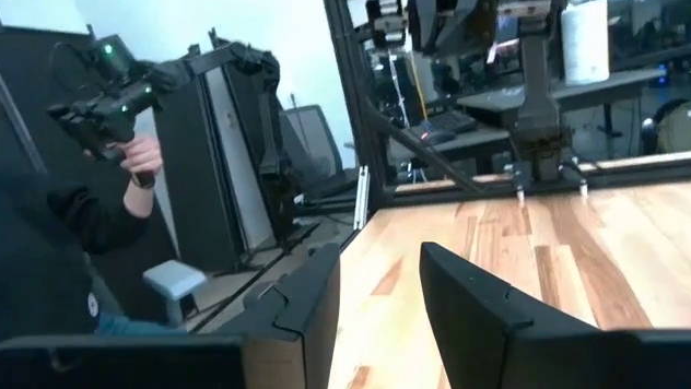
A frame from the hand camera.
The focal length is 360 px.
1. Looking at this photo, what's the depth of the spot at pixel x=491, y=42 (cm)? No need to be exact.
The camera is 34 centimeters from the spot at pixel x=491, y=42.
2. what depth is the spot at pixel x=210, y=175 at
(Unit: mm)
The camera is 2686 millimeters from the spot at pixel x=210, y=175.
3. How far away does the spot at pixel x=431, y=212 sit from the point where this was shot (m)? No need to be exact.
About 0.74 meters.
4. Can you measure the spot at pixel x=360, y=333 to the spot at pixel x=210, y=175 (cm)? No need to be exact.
roughly 252 centimeters
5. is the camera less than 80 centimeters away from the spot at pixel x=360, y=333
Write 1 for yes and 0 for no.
1
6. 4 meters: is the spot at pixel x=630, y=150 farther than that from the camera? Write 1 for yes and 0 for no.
0
